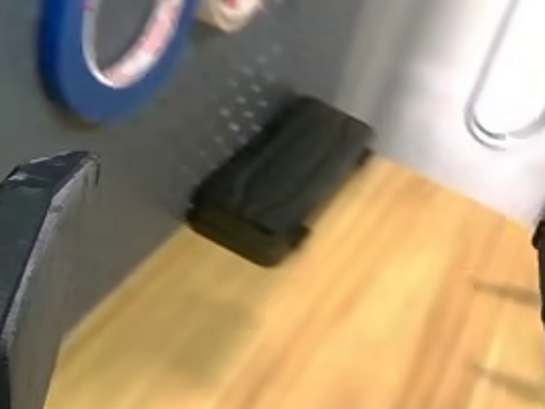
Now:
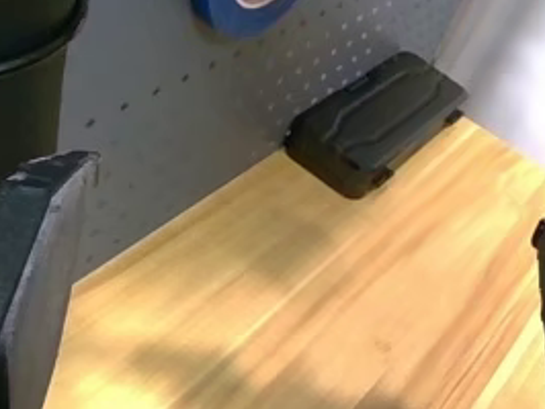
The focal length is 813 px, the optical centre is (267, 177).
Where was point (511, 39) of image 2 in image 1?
[406, 64]
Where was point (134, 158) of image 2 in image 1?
hidden
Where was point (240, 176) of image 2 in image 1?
[144, 264]
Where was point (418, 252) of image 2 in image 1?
[353, 313]
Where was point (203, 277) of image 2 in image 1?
[118, 390]
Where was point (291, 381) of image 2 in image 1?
out of view
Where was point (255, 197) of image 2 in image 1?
[164, 285]
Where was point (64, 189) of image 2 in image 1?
on the gripper
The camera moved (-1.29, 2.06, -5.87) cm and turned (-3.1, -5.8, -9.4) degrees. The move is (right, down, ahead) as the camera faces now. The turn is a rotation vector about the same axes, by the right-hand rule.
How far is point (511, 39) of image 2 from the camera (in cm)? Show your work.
Same point in image 1: (406, 64)
Lens distortion: small
Corrected for the turn = (406, 64) rotated by (3.1, 5.8, 9.4) degrees = (515, 48)
Shift in y = 48 - 39 = 9 px, too small to triangulate
Depth by eye ≈ 106.7 cm
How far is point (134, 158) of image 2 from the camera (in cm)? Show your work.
Same point in image 1: hidden, so can't triangulate
Depth by eye ≈ 46.5 cm
